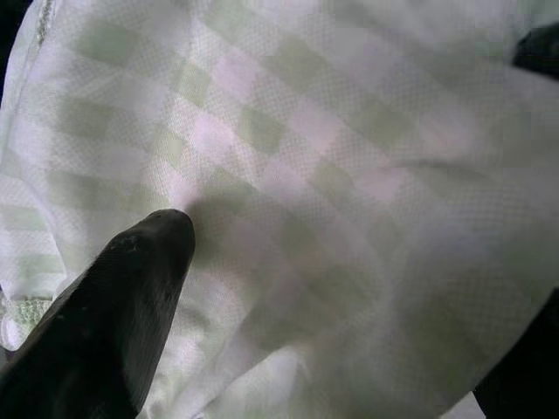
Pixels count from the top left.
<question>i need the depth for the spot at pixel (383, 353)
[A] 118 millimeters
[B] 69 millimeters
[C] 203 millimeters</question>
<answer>B</answer>
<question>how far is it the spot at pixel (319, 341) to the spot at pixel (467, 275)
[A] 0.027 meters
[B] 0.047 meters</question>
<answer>B</answer>
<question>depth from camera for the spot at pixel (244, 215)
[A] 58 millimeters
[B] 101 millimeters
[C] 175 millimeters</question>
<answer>B</answer>
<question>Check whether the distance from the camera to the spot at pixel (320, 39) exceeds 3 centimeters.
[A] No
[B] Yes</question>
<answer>B</answer>
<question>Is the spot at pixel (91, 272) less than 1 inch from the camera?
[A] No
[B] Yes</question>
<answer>A</answer>
